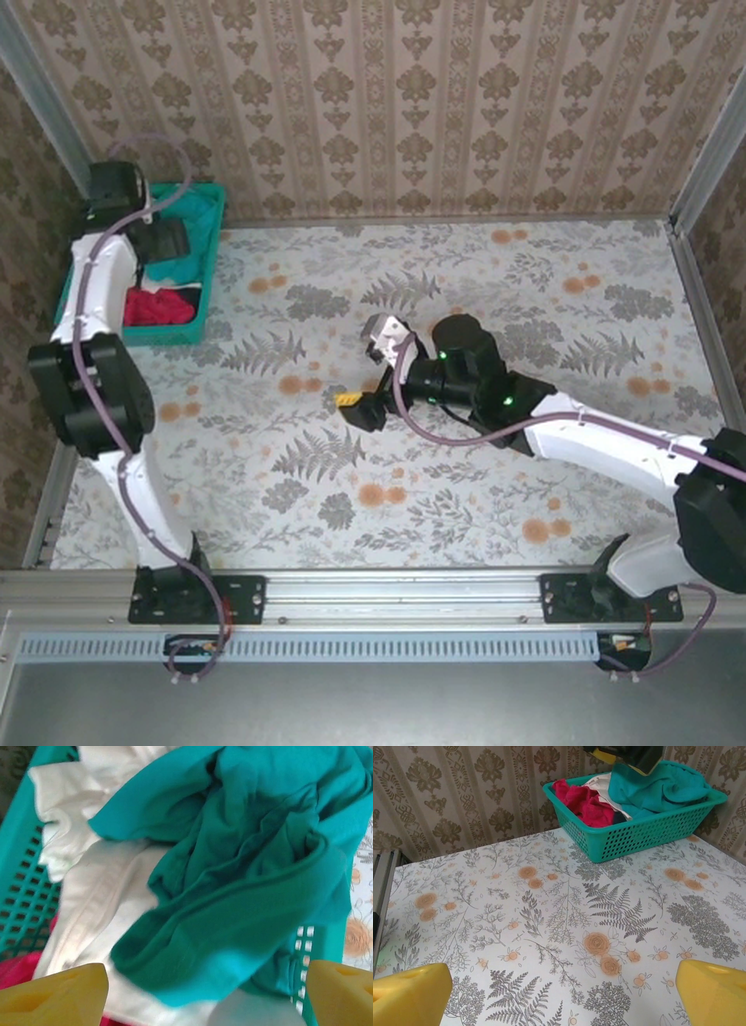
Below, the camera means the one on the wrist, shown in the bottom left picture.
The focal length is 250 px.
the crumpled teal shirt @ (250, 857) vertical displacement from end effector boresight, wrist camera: 2 centimetres up.
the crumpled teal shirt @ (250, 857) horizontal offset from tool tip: 3 centimetres to the right.
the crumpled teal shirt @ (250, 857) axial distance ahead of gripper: 7 centimetres.
